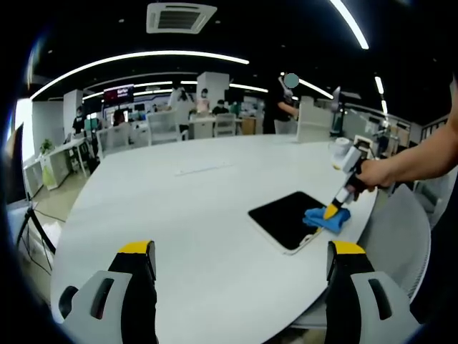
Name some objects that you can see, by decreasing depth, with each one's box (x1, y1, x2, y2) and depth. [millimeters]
- gray chair: [214, 113, 236, 137], 3260 mm
- white desk: [189, 116, 243, 125], 3068 mm
- gray chair: [147, 110, 187, 145], 1786 mm
- gray chair: [274, 120, 298, 135], 1732 mm
- gray chair: [97, 123, 131, 161], 1463 mm
- black tablet: [248, 191, 324, 251], 364 mm
- white desk: [51, 135, 376, 344], 215 mm

